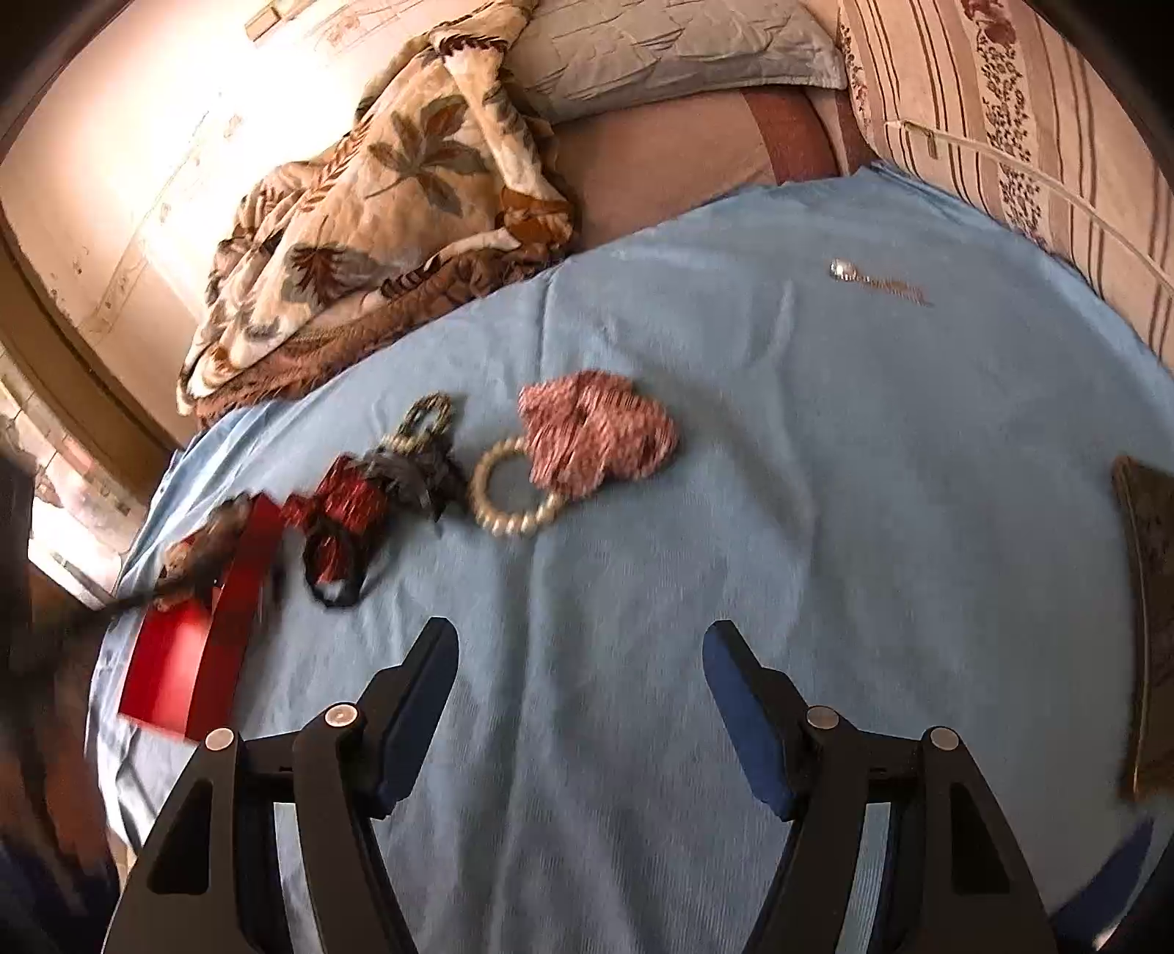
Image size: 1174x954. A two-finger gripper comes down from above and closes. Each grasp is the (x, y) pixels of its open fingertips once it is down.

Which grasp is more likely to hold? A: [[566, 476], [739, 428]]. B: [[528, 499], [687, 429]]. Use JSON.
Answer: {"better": "B", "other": "finger_hits_object"}

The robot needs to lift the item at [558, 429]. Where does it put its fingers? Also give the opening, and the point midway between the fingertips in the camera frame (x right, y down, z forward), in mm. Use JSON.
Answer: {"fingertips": [[519, 472], [666, 396]], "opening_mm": 90, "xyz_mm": [7, -39, 240]}

